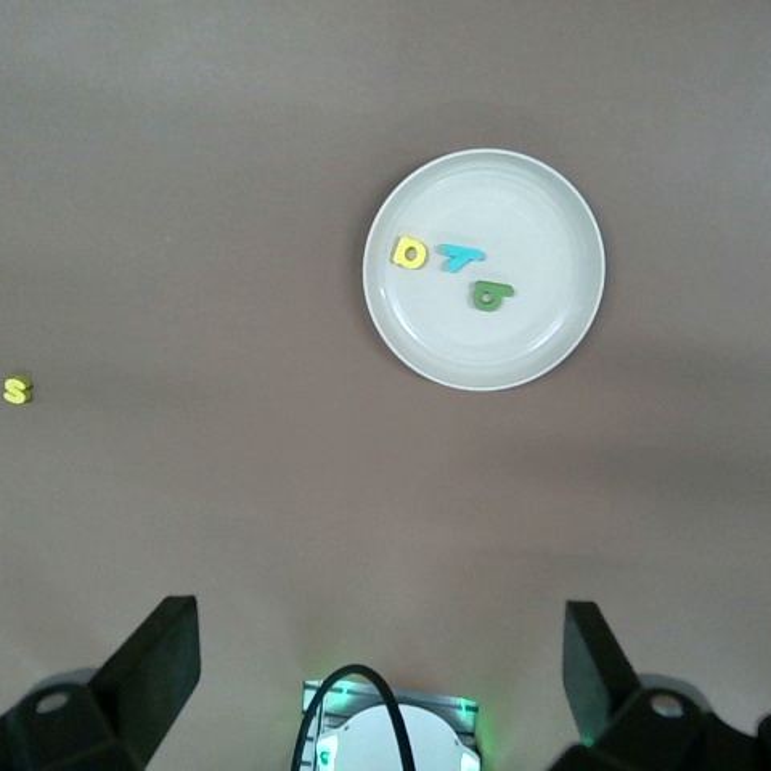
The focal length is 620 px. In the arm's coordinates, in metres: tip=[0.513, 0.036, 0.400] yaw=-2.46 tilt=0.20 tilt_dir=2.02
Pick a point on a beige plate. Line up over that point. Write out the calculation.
Beige plate: at (530, 201)
Where the gripper would land: (431, 316)
Offset right in the picture ~ 0.082 m
Offset up in the picture ~ 0.097 m
Picture right, in the arm's axes = (cos(yaw), sin(yaw)) = (cos(-2.46), sin(-2.46)) = (-0.777, -0.630)
Picture up, in the arm's axes = (-sin(yaw), cos(yaw)) = (0.630, -0.777)
Move = offset right * picture right + offset up * picture up = 0.082 * (-0.777, -0.630) + 0.097 * (0.630, -0.777) = (-0.003, -0.127) m
Target = tip + move = (0.513, 0.036) + (-0.003, -0.127) = (0.510, -0.091) m
Length of the move = sqrt((-0.003)**2 + (-0.127)**2) = 0.127 m
Lined up already (within 0.02 m)? 0.127 >= 0.02, so no
